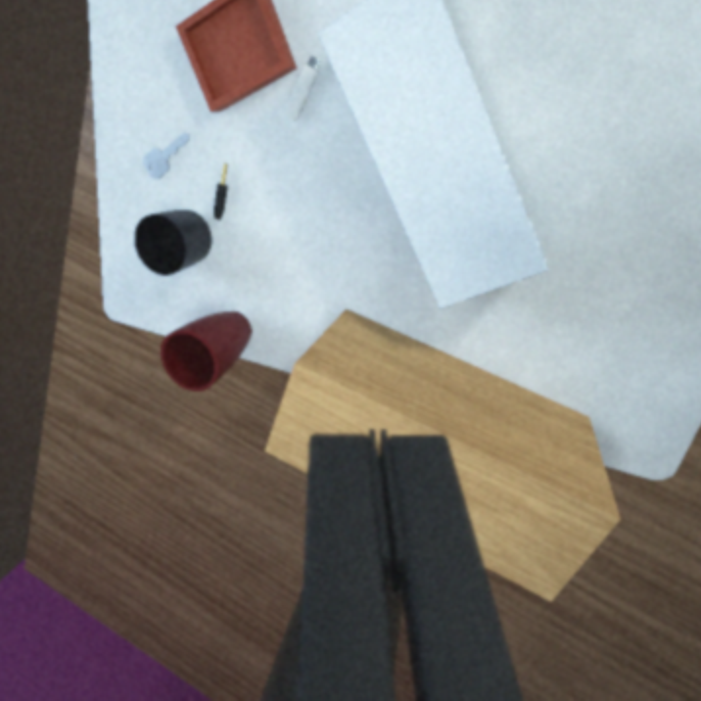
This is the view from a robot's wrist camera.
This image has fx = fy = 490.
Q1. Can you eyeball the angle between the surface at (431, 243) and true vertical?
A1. 90°

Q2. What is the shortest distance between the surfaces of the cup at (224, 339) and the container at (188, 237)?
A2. 43 mm

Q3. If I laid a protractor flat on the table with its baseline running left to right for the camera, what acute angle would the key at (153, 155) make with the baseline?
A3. 31°

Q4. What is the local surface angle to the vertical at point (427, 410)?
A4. 0°

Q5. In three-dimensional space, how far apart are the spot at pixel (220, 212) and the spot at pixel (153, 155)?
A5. 81 mm

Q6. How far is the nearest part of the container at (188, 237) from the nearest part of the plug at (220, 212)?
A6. 12 mm

